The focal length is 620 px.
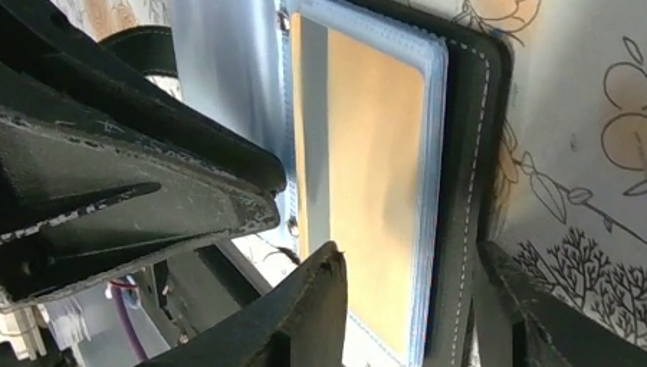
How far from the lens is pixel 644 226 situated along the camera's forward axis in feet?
0.358

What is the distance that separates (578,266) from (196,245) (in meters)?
0.115

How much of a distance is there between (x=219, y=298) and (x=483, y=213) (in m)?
0.205

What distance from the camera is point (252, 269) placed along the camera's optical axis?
28.1 centimetres

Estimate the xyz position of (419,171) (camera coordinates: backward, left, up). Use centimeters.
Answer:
(-14.5, -2.3, 0.3)

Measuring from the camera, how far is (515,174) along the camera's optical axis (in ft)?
0.433

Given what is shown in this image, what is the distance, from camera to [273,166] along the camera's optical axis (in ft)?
0.656

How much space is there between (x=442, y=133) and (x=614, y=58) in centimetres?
4.4

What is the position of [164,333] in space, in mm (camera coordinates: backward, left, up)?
(-425, 101, -98)

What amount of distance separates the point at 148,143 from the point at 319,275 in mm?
81

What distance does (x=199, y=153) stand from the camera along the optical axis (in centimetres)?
19.7

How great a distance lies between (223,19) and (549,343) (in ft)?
0.513

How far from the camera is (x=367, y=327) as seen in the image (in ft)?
0.618

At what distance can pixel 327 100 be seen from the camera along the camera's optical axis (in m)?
0.167

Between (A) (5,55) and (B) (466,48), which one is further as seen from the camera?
(A) (5,55)

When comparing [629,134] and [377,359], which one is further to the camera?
[377,359]

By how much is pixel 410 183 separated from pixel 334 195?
36 millimetres

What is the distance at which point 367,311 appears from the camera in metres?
0.184

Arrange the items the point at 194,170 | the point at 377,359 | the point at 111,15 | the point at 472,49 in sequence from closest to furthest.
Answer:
1. the point at 472,49
2. the point at 194,170
3. the point at 377,359
4. the point at 111,15

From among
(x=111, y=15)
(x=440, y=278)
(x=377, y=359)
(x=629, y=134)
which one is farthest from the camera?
(x=111, y=15)

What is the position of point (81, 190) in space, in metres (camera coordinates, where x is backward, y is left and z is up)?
(-0.185, 0.067, -0.002)

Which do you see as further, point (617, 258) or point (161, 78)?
point (161, 78)

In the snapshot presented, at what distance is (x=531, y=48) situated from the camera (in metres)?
0.118
